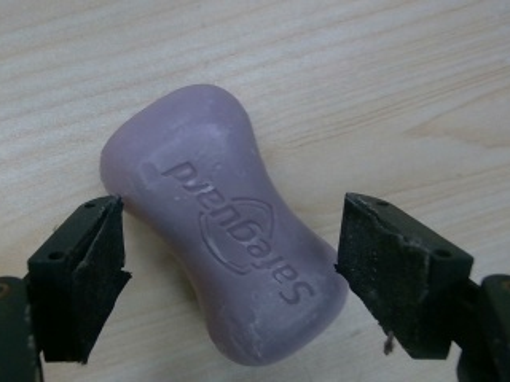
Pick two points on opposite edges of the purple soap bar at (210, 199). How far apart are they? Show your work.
Actual size ≈ 8.6 cm
Endpoints: (147, 109), (309, 339)
Size in pixels = √((309 - 147)² + (339 - 109)²) = 281 px
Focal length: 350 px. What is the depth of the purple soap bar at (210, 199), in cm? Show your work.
Distance from the camera = focal length · actual size / size in pixels = 350 · 8.6 / 281 = 10.7 cm
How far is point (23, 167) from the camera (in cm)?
12.4
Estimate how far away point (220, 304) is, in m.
0.107
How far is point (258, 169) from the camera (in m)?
0.109
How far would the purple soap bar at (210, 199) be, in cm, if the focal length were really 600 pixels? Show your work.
Distance from the camera = focal length · actual size / size in pixels = 600 · 8.6 / 281 = 18.4 cm
